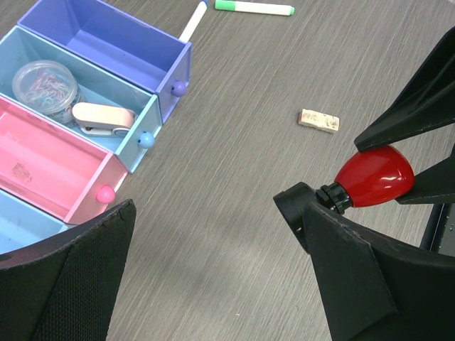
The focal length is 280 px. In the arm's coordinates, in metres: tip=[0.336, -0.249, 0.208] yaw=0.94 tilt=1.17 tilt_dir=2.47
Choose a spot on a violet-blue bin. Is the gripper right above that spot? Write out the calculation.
Violet-blue bin: at (94, 30)
Going straight down, the gripper lands at: (206, 233)
Gap right in the image ≈ -0.153 m
Gap up in the image ≈ 0.257 m
Image right, in the arm's axes = (cos(yaw), sin(yaw)) = (cos(0.94), sin(0.94)) = (0.590, 0.808)
Image up, in the arm's axes = (-sin(yaw), cos(yaw)) = (-0.808, 0.590)
Move = gap right × image right + gap up × image up = -0.153 × (0.590, 0.808) + 0.257 × (-0.808, 0.590) = (-0.298, 0.028) m
Target = tip + move = (0.336, -0.249) + (-0.298, 0.028) = (0.038, -0.221) m
Length of the move = √((-0.298)² + 0.028²) = 0.299 m
Lined up (within 0.02 m)? 0.299 ≥ 0.02, so no
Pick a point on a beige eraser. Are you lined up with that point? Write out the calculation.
Beige eraser: at (321, 121)
Going straight down, the gripper lands at: (206, 233)
Gap right in the image ≈ 0.154 m
Gap up in the image ≈ 0.151 m
Image right, in the arm's axes = (cos(yaw), sin(yaw)) = (cos(0.94), sin(0.94)) = (0.590, 0.808)
Image up, in the arm's axes = (-sin(yaw), cos(yaw)) = (-0.808, 0.590)
Move = gap right × image right + gap up × image up = 0.154 × (0.590, 0.808) + 0.151 × (-0.808, 0.590) = (-0.031, 0.214) m
Target = tip + move = (0.336, -0.249) + (-0.031, 0.214) = (0.305, -0.035) m
Length of the move = √((-0.031)² + 0.214²) = 0.216 m
Lined up (within 0.02 m)? 0.216 ≥ 0.02, so no
